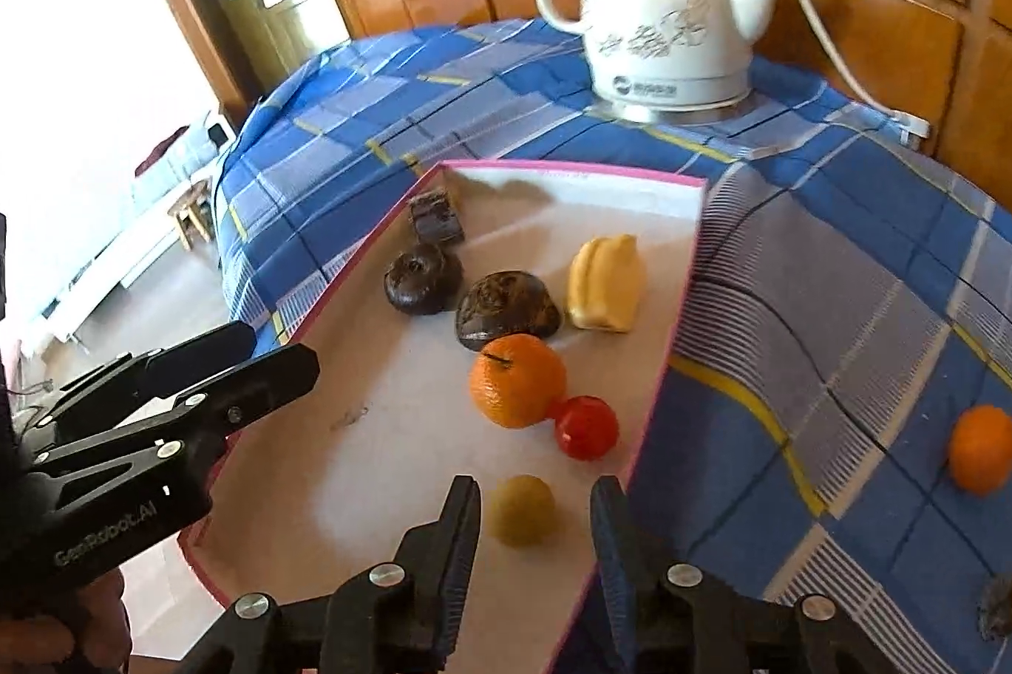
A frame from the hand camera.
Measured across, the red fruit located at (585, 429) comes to 0.025 m.
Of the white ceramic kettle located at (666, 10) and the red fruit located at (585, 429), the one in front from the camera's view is the red fruit.
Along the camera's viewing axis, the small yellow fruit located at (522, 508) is 0.158 m out.
